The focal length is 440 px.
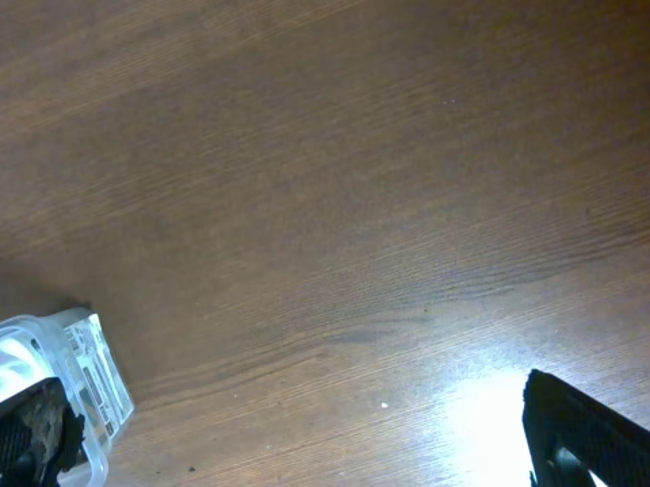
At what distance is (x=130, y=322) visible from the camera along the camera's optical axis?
0.373 m

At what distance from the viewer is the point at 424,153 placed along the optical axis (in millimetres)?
386

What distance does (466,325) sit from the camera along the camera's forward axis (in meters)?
0.397

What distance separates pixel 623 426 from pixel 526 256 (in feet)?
1.144

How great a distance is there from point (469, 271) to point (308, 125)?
0.188 metres

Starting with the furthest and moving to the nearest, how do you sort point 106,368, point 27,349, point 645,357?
point 645,357, point 106,368, point 27,349

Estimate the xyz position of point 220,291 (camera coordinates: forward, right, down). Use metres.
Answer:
(0.378, -0.093, 0.042)

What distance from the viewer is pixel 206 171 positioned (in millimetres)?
371

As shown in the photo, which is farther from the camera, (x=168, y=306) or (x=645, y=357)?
(x=645, y=357)

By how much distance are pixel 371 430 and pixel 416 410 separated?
0.043 meters

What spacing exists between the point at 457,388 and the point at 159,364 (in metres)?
0.264

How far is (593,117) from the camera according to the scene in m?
0.395

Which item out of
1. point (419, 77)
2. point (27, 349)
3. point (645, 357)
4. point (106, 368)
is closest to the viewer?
point (27, 349)

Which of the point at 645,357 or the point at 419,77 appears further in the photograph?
the point at 645,357

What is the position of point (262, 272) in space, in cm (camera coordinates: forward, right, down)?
(38.0, -5.6, 2.5)

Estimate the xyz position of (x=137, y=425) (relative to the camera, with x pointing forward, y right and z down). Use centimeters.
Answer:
(37.9, -16.9, 16.4)

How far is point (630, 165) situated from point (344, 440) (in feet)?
1.121

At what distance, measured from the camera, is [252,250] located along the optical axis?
378 mm

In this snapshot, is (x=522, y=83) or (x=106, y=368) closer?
(x=106, y=368)

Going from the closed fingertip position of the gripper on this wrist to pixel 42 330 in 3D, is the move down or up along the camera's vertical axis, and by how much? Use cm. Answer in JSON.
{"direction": "down", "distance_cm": 2.4}

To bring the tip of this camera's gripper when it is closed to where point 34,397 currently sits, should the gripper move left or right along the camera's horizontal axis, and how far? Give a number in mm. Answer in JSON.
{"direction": "left", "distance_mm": 43}

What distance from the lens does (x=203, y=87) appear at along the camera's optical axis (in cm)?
36.8

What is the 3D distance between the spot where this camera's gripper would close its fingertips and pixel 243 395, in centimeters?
31.4

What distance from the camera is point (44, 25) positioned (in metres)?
0.355

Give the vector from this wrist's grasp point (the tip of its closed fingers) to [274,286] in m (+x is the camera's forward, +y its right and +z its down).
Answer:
(0.288, -0.035, 0.003)

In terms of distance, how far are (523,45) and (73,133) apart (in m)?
0.393

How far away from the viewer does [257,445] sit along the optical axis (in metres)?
0.389
